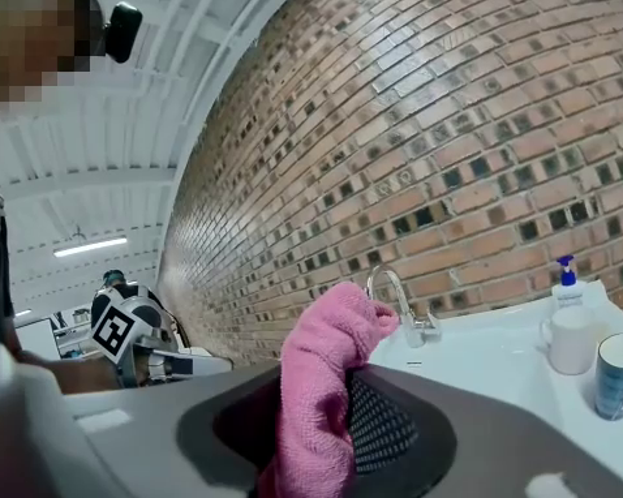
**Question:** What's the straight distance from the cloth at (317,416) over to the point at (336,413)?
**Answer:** The point at (336,413) lies at a distance from the cloth at (317,416) of about 0.012m.

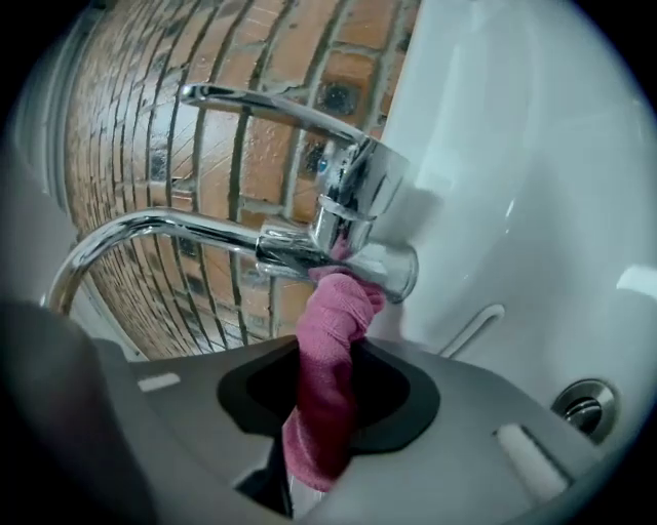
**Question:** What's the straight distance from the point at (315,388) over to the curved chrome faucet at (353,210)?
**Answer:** The curved chrome faucet at (353,210) lies at a distance from the point at (315,388) of about 0.097m.

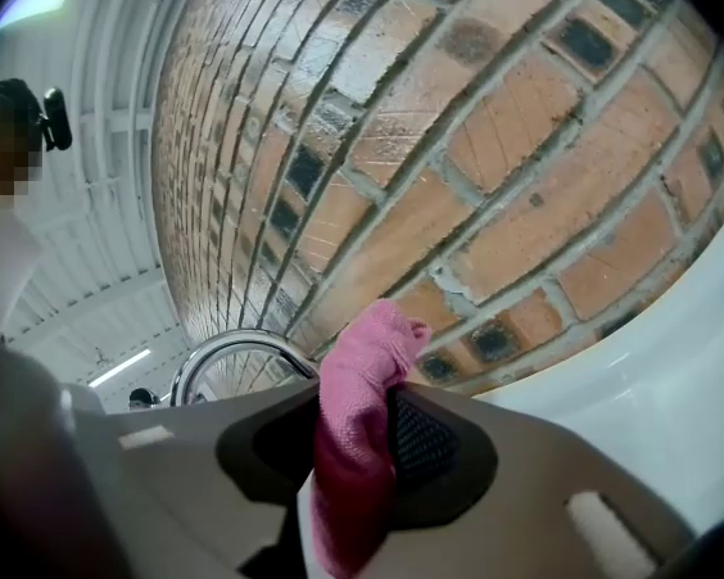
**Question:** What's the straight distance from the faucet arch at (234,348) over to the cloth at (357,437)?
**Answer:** The cloth at (357,437) lies at a distance from the faucet arch at (234,348) of about 0.136m.

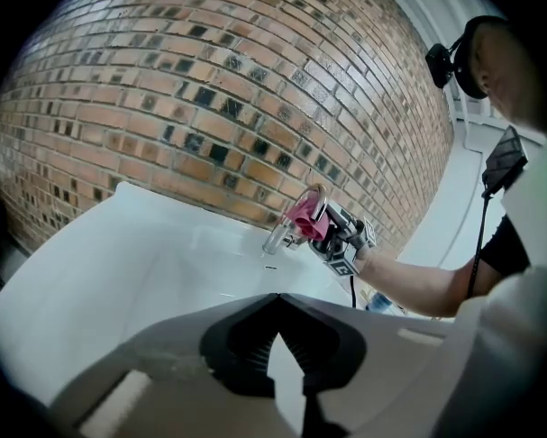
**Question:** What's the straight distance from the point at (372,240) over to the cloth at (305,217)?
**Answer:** The cloth at (305,217) lies at a distance from the point at (372,240) of about 0.199m.

